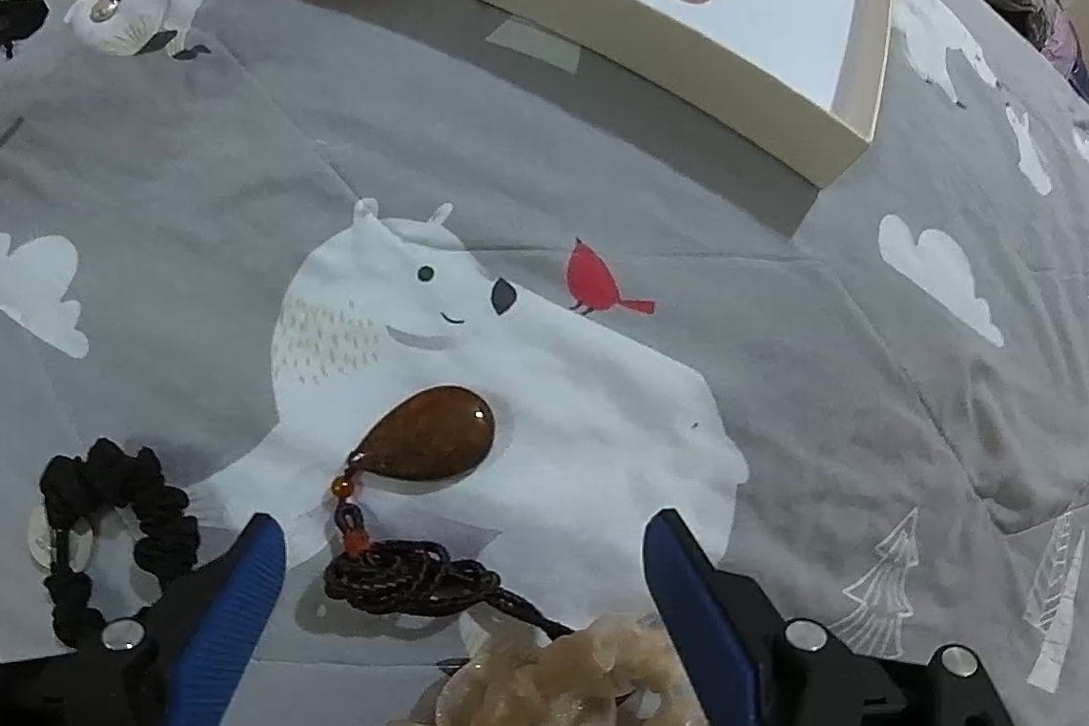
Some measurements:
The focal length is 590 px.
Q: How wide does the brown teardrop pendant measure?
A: Roughly 2.4 centimetres.
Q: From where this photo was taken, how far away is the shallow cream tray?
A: Roughly 18.9 centimetres.
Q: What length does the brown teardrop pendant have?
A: Roughly 3.4 centimetres.
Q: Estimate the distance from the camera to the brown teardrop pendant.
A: Roughly 15.3 centimetres.
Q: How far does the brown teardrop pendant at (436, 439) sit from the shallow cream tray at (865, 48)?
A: Roughly 24.9 centimetres.
